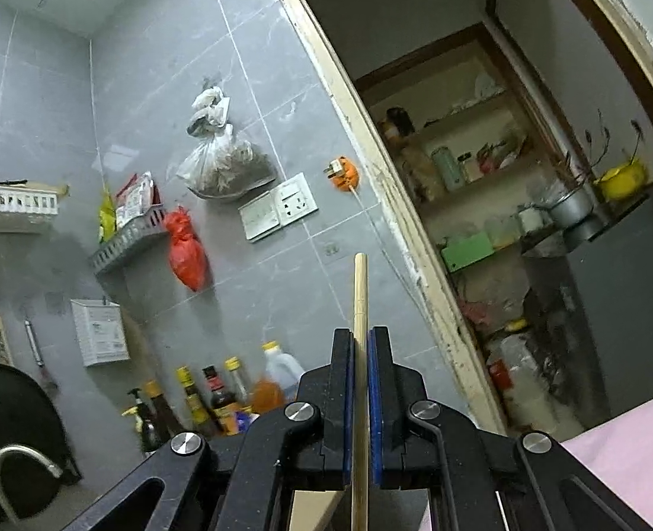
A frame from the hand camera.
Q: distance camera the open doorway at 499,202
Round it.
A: 182 cm
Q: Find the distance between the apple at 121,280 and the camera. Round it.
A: Not in view
